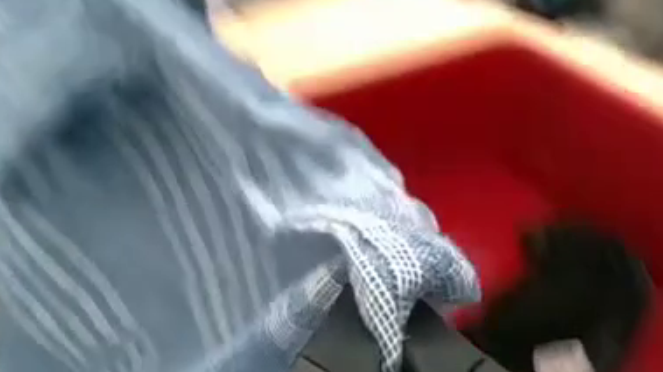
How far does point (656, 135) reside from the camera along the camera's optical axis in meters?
0.64

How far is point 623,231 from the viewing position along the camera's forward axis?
0.71 metres

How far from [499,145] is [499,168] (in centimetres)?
3.4

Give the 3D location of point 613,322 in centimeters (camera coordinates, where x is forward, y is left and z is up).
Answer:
(63.6, -31.9, -15.5)

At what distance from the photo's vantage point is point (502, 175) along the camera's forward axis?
2.829 ft

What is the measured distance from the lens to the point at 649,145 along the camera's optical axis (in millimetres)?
652

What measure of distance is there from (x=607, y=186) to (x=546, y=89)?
15.0cm

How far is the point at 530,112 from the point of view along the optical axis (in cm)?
79.7

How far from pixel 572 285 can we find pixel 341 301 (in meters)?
0.65

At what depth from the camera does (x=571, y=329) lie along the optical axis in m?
0.63

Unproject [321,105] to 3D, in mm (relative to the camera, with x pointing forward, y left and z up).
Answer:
(731, 14, 102)

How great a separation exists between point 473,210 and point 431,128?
0.14 m

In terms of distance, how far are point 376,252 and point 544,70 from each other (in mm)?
739

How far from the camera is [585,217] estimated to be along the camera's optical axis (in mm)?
755

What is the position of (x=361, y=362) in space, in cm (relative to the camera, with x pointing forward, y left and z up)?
(7.0, -0.4, -2.2)

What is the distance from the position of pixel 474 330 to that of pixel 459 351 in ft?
1.99

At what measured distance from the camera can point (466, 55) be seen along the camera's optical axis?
2.586 ft

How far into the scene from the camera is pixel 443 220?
2.615 feet
